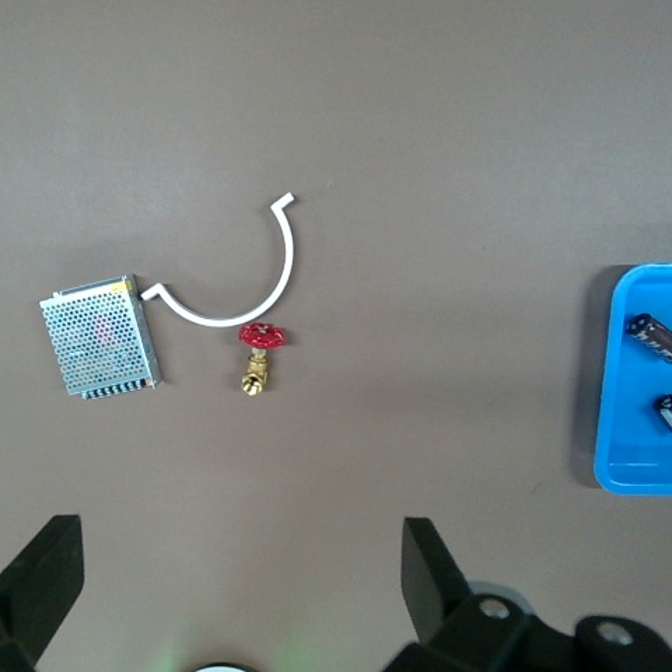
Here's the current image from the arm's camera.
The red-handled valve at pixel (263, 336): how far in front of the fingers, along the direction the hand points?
428 mm
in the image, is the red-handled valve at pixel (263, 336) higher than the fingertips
yes
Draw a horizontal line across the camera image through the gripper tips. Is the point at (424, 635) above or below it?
below
